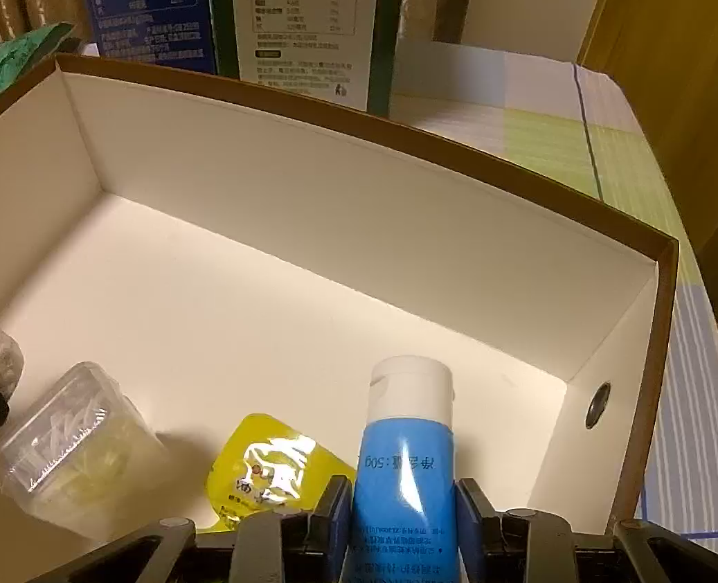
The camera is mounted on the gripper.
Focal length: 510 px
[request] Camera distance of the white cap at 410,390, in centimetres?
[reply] 13.9 centimetres from the camera.
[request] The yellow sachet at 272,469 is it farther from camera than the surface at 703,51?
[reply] nope
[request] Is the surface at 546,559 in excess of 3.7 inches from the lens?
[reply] nope
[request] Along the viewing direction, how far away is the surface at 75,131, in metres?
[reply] The surface at 75,131 sits about 0.288 metres away.
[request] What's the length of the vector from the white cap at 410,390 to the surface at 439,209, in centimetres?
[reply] They're about 9.6 centimetres apart.
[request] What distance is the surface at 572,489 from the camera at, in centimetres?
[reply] The camera is 16.4 centimetres from the surface at 572,489.
